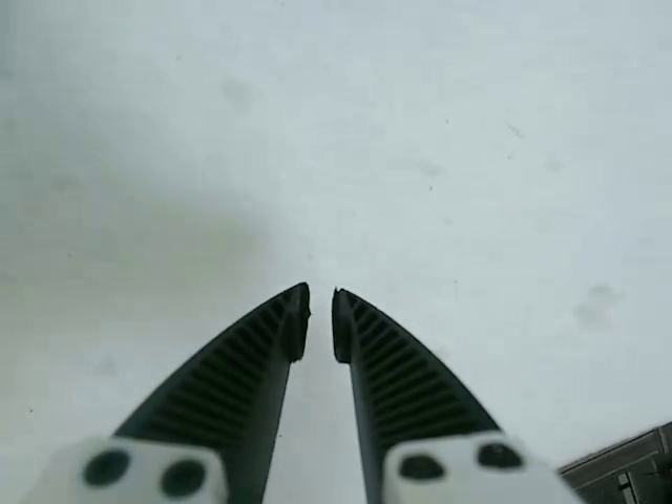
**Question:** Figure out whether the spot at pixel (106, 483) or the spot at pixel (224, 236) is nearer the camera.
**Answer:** spot at pixel (106, 483)

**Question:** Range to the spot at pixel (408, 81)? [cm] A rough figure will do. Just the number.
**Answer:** 16

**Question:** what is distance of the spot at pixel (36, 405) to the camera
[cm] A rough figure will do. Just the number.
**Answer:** 17

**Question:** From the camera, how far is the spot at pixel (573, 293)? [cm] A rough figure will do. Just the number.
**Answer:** 19

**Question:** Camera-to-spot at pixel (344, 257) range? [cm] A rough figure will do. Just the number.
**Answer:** 17

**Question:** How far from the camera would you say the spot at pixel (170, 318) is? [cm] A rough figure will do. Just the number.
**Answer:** 17

